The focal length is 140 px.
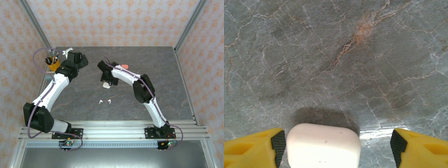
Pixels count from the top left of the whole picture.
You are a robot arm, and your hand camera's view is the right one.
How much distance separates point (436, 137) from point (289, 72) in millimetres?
130

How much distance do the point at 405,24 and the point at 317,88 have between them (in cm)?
7.9

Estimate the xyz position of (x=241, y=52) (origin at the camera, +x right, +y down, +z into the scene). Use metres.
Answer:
(-0.080, -0.025, 0.113)

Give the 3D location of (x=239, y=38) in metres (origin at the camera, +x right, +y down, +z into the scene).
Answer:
(-0.080, -0.036, 0.110)

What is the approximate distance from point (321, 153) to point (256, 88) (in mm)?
78

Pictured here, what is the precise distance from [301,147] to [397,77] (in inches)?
3.51

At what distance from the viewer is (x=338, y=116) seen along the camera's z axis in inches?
4.54

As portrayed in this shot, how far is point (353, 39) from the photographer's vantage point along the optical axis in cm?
10.0

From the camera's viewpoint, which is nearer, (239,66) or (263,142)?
(263,142)

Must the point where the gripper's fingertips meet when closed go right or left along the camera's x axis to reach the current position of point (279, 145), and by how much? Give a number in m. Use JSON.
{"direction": "left", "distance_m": 0.037}

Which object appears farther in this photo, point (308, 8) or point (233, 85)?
point (233, 85)

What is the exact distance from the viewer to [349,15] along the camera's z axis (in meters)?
0.10

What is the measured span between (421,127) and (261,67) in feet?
0.46

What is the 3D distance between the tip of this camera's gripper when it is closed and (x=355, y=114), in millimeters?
26

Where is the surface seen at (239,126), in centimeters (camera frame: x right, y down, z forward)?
(-9.4, 4.2, 13.1)

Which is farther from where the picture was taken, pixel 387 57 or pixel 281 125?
pixel 281 125

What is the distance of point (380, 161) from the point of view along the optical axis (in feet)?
0.40

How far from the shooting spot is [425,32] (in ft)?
0.30

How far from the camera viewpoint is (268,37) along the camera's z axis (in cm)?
10.7

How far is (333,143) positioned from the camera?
10.0 centimetres

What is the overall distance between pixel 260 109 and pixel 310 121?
4.7 centimetres

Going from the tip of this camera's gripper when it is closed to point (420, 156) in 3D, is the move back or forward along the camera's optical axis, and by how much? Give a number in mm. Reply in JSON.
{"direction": "back", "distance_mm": 32}

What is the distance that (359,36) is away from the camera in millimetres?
99

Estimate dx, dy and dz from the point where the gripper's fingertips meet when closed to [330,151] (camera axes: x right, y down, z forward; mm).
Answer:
(-5, 16, 8)

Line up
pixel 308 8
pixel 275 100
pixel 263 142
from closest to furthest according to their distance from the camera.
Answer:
pixel 263 142 → pixel 308 8 → pixel 275 100

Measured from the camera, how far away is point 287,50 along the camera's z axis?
0.353ft

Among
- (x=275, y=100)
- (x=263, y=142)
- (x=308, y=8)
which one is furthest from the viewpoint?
(x=275, y=100)
